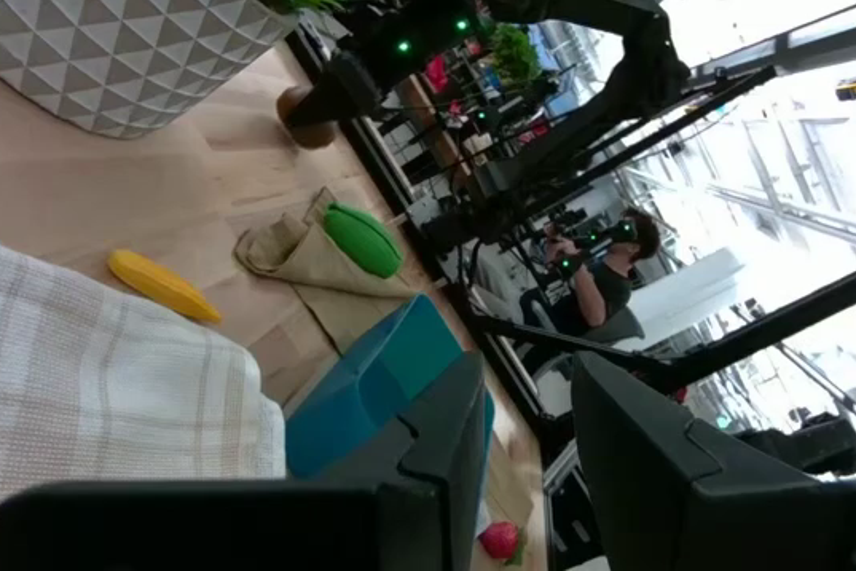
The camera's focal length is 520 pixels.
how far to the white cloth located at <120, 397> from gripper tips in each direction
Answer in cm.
Approximately 15.5 cm left, 5.3 cm down and 7.6 cm forward.
